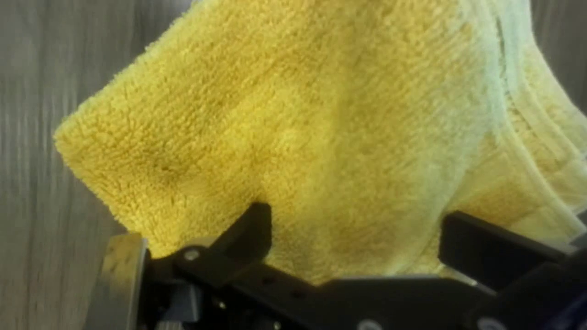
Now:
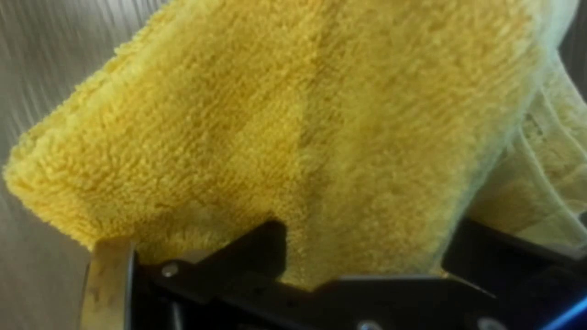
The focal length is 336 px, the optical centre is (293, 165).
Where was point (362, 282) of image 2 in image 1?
on the gripper
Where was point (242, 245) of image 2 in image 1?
on the gripper
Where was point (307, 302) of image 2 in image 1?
on the gripper
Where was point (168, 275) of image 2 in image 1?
on the gripper
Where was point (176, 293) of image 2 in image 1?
on the gripper
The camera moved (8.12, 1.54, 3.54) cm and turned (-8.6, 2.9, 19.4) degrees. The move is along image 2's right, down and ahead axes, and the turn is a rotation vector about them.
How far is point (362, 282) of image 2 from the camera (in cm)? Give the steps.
Match in image 1: it moves with the camera, so can't triangulate
Depth: about 8.6 cm
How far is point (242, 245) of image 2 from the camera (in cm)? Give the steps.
Match in image 1: it moves with the camera, so can't triangulate
Depth: about 10.8 cm
